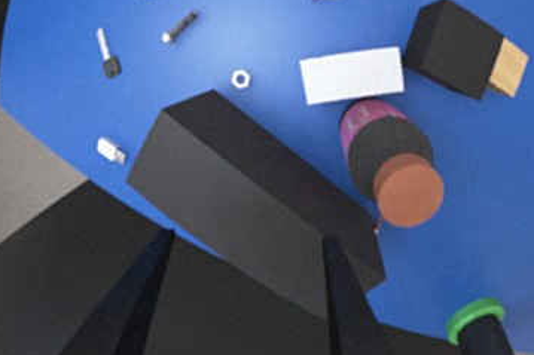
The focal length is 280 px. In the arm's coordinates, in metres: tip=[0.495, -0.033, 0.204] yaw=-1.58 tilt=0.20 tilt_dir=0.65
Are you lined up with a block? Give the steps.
Block: at (252, 199)
Where the gripper would land: (284, 142)
Offset right in the picture ~ -0.008 m
Offset up in the picture ~ -0.007 m
Picture right, in the arm's axes = (cos(yaw), sin(yaw)) = (cos(-1.58), sin(-1.58)) = (-0.009, -1.000)
Picture up, in the arm's axes = (-sin(yaw), cos(yaw)) = (1.000, -0.009)
Move = offset right * picture right + offset up * picture up = -0.008 * (-0.009, -1.000) + (-0.007) * (1.000, -0.009) = (-0.007, 0.008) m
Goal = tip + move = (0.495, -0.033) + (-0.007, 0.008) = (0.488, -0.025) m
Length of the move = sqrt((-0.007)**2 + 0.008**2) = 0.011 m
Lined up (within 0.02 m)? 0.011 < 0.02, so yes
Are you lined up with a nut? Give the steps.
Nut: at (246, 75)
Where the gripper would land: (284, 142)
Offset right in the picture ~ -0.031 m
Offset up in the picture ~ 0.057 m
Picture right, in the arm's axes = (cos(yaw), sin(yaw)) = (cos(-1.58), sin(-1.58)) = (-0.009, -1.000)
Picture up, in the arm's axes = (-sin(yaw), cos(yaw)) = (1.000, -0.009)
Move = offset right * picture right + offset up * picture up = -0.031 * (-0.009, -1.000) + 0.057 * (1.000, -0.009) = (0.057, 0.030) m
Goal = tip + move = (0.495, -0.033) + (0.057, 0.030) = (0.552, -0.003) m
Length of the move = sqrt(0.057**2 + 0.030**2) = 0.064 m
Lined up (within 0.02 m)? 0.064 >= 0.02, so no
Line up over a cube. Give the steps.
Cube: at (452, 48)
Where the gripper would land: (284, 142)
Offset right in the picture ~ 0.110 m
Offset up in the picture ~ 0.088 m
Picture right, in the arm's axes = (cos(yaw), sin(yaw)) = (cos(-1.58), sin(-1.58)) = (-0.009, -1.000)
Picture up, in the arm's axes = (-sin(yaw), cos(yaw)) = (1.000, -0.009)
Move = offset right * picture right + offset up * picture up = 0.110 * (-0.009, -1.000) + 0.088 * (1.000, -0.009) = (0.087, -0.111) m
Goal = tip + move = (0.495, -0.033) + (0.087, -0.111) = (0.582, -0.144) m
Length of the move = sqrt(0.087**2 + (-0.111)**2) = 0.141 m
Lined up before the move (within 0.02 m)? 0.141 >= 0.02, so no
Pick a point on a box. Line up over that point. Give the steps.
Box: at (351, 75)
Where the gripper would land: (284, 142)
Offset right in the picture ~ 0.045 m
Offset up in the picture ~ 0.063 m
Picture right, in the arm's axes = (cos(yaw), sin(yaw)) = (cos(-1.58), sin(-1.58)) = (-0.009, -1.000)
Picture up, in the arm's axes = (-sin(yaw), cos(yaw)) = (1.000, -0.009)
Move = offset right * picture right + offset up * picture up = 0.045 * (-0.009, -1.000) + 0.063 * (1.000, -0.009) = (0.063, -0.046) m
Goal = tip + move = (0.495, -0.033) + (0.063, -0.046) = (0.558, -0.079) m
Length of the move = sqrt(0.063**2 + (-0.046)**2) = 0.078 m
Lined up before the move (within 0.02 m)? 0.078 >= 0.02, so no
